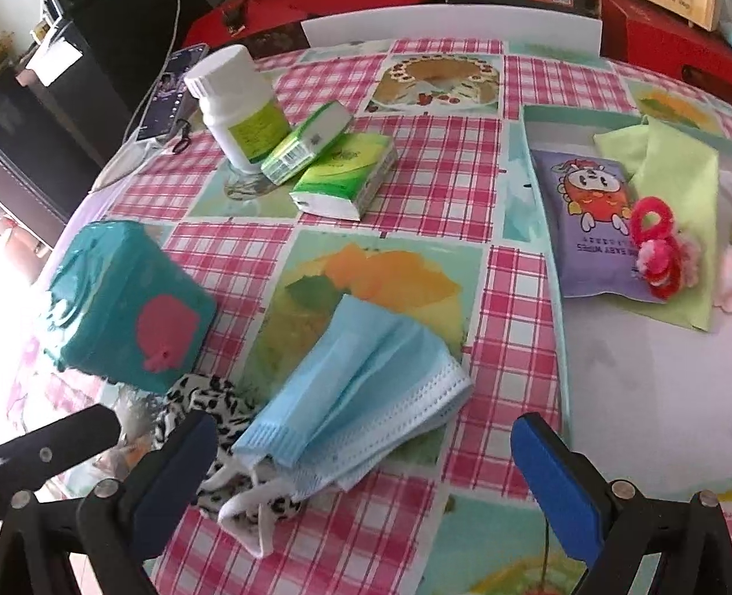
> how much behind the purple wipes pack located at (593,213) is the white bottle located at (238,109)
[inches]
2.5 inches
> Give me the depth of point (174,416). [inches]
5.4 inches
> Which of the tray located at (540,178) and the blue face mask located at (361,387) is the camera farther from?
the tray
